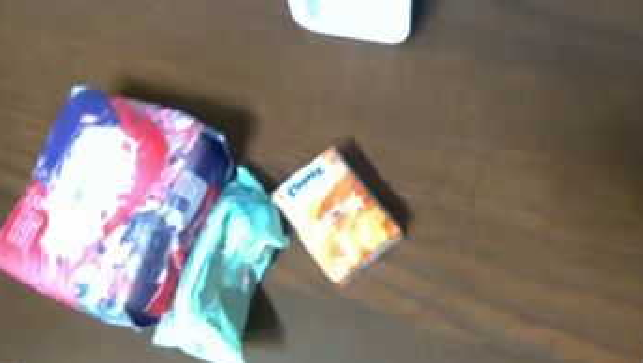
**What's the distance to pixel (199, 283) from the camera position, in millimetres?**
About 362 millimetres

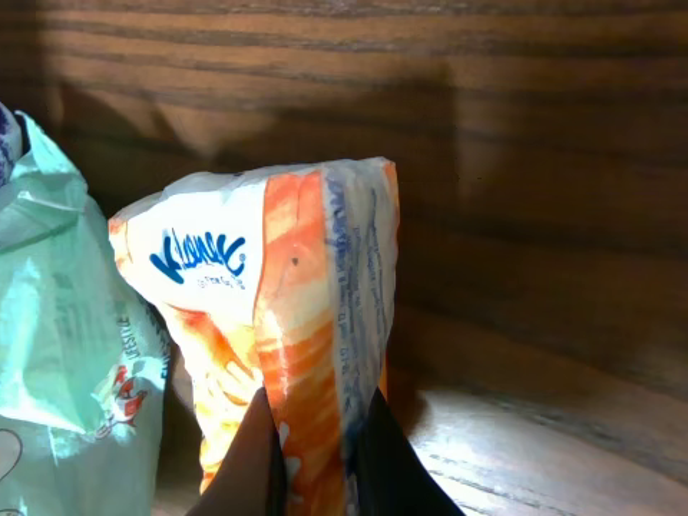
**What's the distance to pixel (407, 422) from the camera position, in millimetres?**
About 105 millimetres

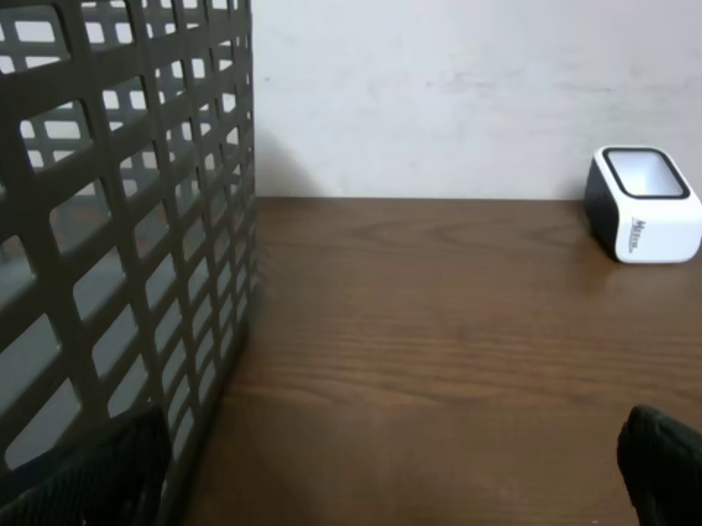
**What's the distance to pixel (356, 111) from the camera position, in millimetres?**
About 564 millimetres

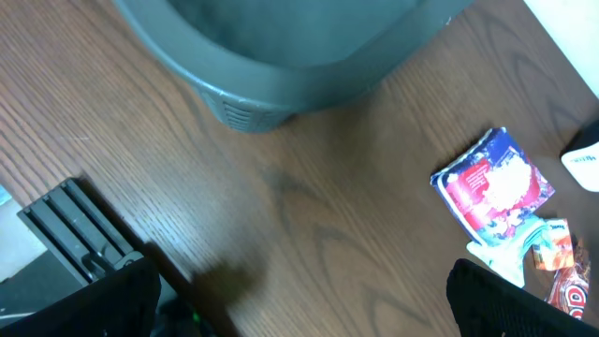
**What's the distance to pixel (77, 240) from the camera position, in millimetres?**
About 328 millimetres

